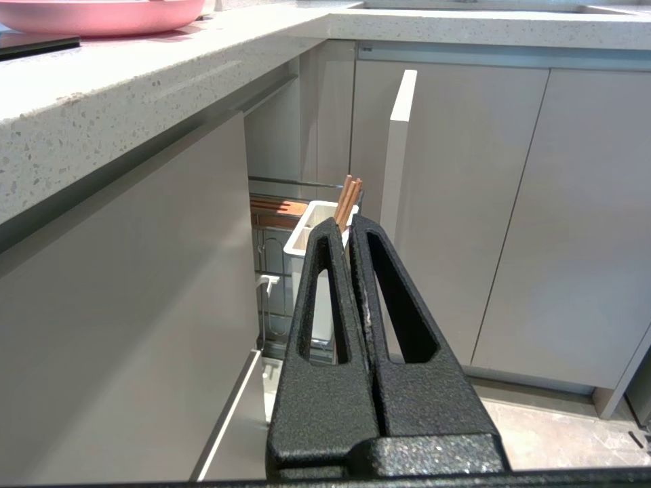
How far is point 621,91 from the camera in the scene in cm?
69.9

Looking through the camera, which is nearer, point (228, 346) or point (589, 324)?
point (228, 346)

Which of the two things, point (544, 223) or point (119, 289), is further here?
point (544, 223)

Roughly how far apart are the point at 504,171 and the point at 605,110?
0.172 m

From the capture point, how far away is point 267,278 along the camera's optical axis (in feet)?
2.267

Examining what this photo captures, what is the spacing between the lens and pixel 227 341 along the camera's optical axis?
1.714 ft

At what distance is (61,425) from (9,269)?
0.355ft

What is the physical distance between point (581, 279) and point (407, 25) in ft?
1.895

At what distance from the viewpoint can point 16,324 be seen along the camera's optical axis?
21.2cm

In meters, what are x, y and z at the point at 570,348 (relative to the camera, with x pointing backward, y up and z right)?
(-0.952, -0.224, 0.520)

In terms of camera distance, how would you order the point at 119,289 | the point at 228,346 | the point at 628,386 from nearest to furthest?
1. the point at 119,289
2. the point at 228,346
3. the point at 628,386

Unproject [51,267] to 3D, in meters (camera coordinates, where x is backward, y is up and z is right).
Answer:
(-0.231, -0.013, -0.149)

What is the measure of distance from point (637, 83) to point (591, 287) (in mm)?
379

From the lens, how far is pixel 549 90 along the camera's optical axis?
2.353ft

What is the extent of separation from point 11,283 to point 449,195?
0.746m

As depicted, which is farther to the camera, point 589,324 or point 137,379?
point 589,324

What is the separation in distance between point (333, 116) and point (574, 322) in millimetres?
644

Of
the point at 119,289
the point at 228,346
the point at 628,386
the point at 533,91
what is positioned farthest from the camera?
the point at 628,386

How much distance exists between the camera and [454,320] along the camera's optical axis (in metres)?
0.976

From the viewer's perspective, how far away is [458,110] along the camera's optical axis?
75.9cm

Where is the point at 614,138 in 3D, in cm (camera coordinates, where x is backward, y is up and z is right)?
(-73.3, 17.2, 46.9)

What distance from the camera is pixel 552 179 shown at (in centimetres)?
78.4

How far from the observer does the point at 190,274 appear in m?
0.399
